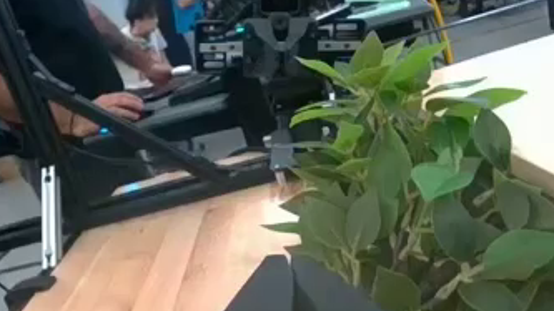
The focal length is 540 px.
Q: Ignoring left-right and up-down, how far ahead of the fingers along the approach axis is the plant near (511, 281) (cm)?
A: 10.4 centimeters.
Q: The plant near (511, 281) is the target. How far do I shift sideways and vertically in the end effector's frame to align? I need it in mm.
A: Right by 104 millimeters, then down by 65 millimeters.
